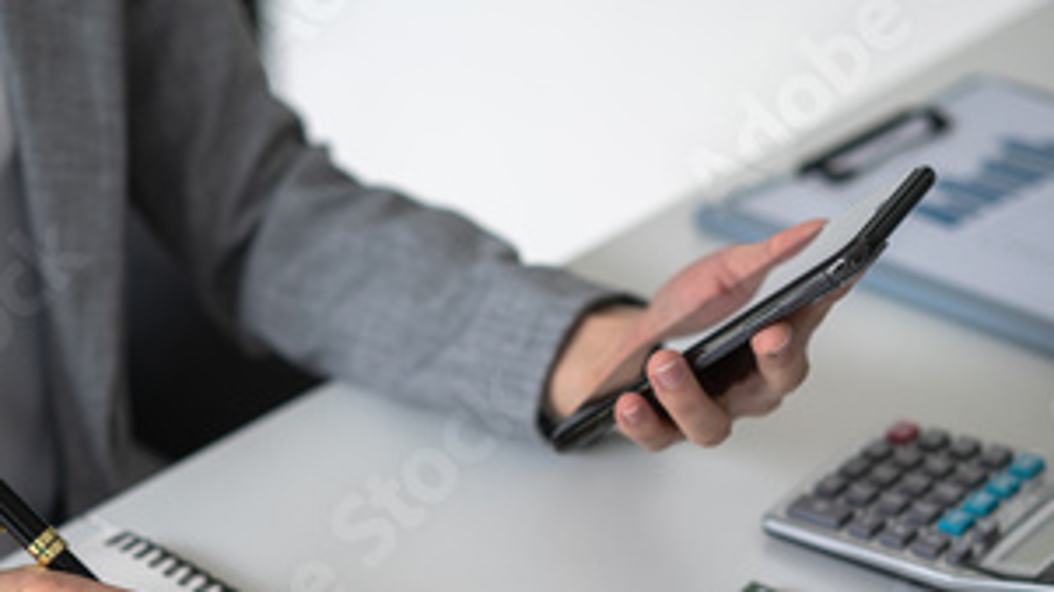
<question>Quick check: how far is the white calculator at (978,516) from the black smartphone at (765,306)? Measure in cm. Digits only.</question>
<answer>10.6</answer>
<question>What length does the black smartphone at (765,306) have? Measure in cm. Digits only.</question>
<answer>15.0</answer>
